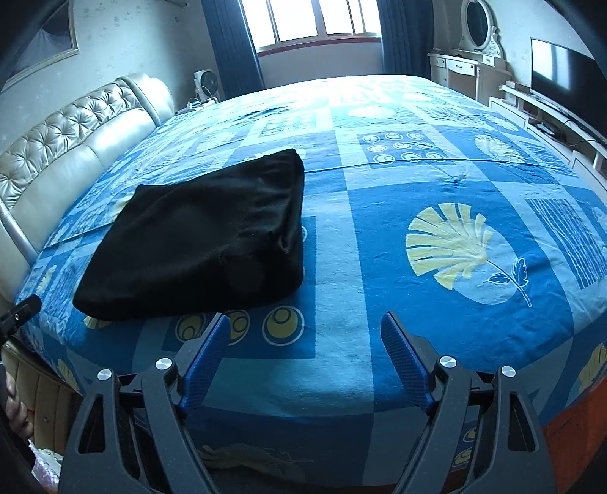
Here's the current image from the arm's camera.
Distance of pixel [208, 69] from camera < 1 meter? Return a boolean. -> False
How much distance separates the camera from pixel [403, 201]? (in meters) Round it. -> It's roughly 0.25 meters from the lens.
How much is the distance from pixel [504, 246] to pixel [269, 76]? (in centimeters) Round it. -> 313 centimeters or so.
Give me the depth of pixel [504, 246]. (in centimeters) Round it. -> Depth: 18 centimeters.
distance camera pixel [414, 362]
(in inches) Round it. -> Estimated at 3 inches.
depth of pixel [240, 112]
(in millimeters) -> Somewhere near 788 millimeters.
